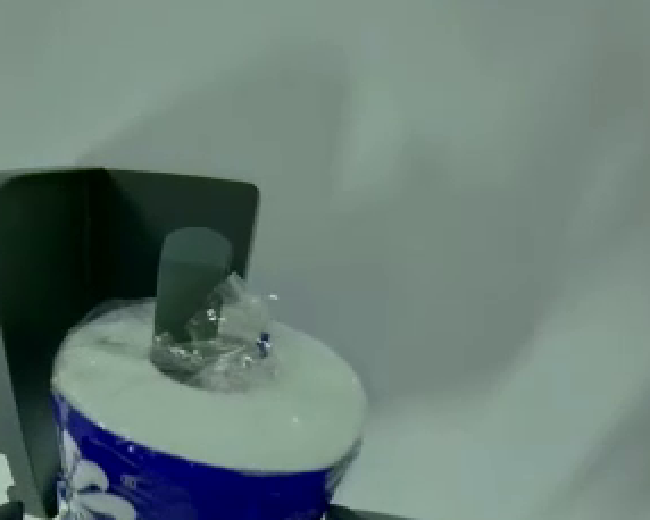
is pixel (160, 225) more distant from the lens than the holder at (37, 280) yes
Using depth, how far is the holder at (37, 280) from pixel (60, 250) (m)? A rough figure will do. 0.02 m
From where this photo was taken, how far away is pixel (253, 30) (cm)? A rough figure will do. 15 cm
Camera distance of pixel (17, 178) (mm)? 73 mm
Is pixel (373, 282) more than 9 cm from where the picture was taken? yes
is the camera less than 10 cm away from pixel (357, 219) no
